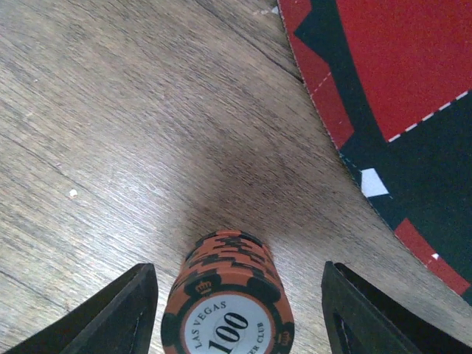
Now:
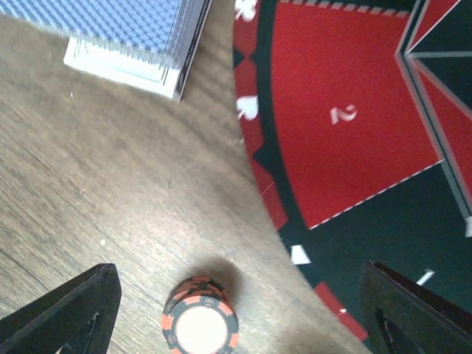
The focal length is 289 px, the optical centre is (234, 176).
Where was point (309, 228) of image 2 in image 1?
[387, 140]
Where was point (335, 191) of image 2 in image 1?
[425, 80]
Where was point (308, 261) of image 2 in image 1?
[386, 191]
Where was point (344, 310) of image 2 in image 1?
[436, 256]
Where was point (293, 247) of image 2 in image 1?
[363, 172]
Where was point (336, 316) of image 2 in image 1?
[424, 265]
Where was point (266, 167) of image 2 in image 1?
[318, 49]
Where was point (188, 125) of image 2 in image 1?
out of view
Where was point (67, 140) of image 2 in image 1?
out of view
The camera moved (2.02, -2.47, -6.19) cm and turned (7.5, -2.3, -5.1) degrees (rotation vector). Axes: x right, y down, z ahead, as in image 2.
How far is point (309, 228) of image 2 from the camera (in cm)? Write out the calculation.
Same point in image 1: (387, 140)
Lens distortion: small
With the camera's turn undone = (387, 140) rotated by (-7.5, 2.3, 5.1) degrees = (402, 192)
Disparity in x = 402 - 309 = 93 px
Pixels from centre = 402 - 234 = 168 px
Depth = (focal length × move right - pixels from centre × move ahead) / disparity = (289 × 2.02 - 168 × (-6.19)) / 93 = (583.78 - (-1039.92)) / 93 = 1623.7 / 93 = 17.5 cm
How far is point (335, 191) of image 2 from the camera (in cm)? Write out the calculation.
Same point in image 1: (425, 80)
Lens distortion: small
With the camera's turn undone = (425, 80) rotated by (-7.5, 2.3, 5.1) degrees = (442, 136)
Disparity in x = 442 - 335 = 107 px
Pixels from centre = 442 - 234 = 208 px
Depth = (focal length × move right - pixels from centre × move ahead) / disparity = (289 × 2.02 - 208 × (-6.19)) / 107 = (583.78 - (-1287.52)) / 107 = 1871.3 / 107 = 17.5 cm
